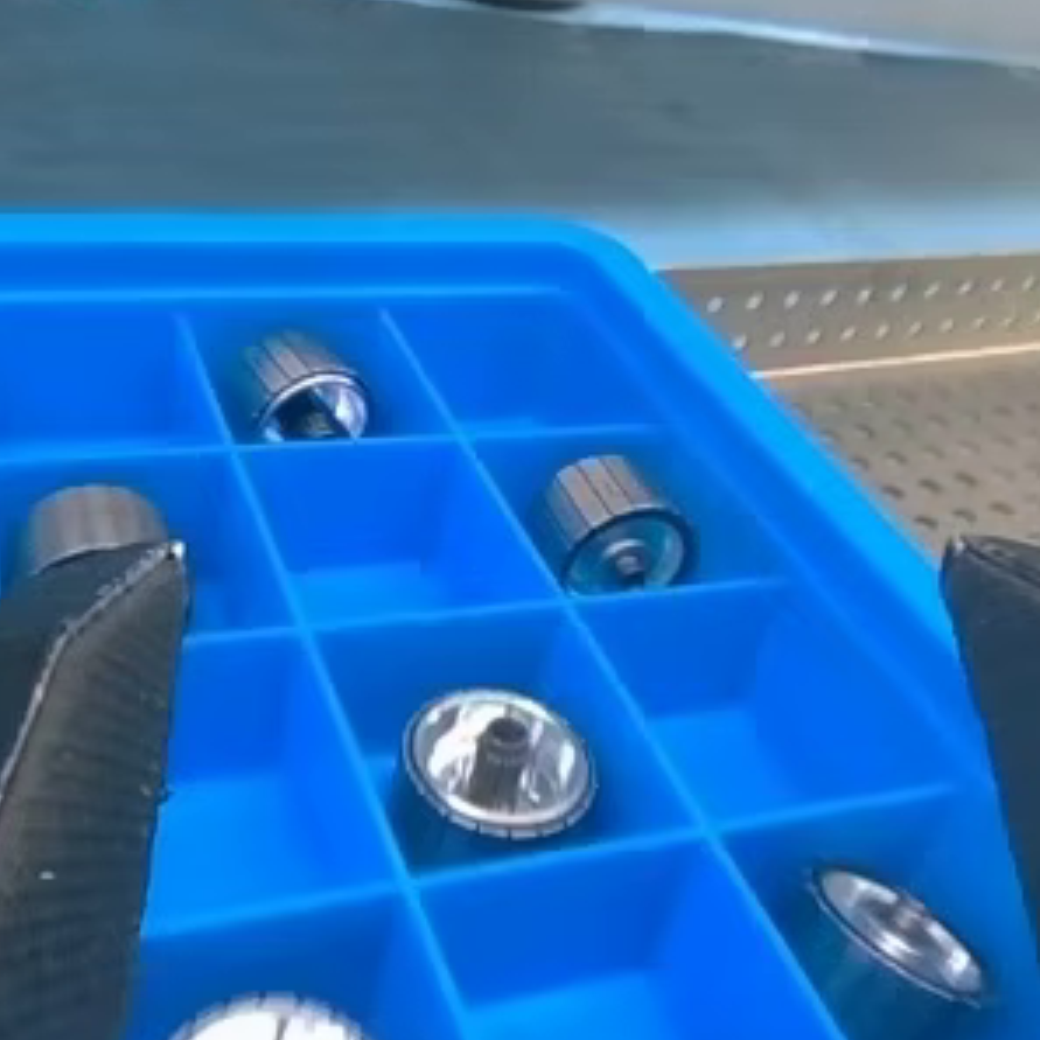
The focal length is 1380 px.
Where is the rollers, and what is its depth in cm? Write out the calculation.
Location: (495, 761)
Endpoints: (404, 770), (593, 770)
Span in pixels = 593 - 404 = 189 px
Real span ≈ 3.2 cm
Depth = focal length * real span / span in pixels = 1380 * 3.2 / 189 = 23.4 cm
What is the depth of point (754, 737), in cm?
27.2
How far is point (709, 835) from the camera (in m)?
0.211
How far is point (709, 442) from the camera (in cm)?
29.2
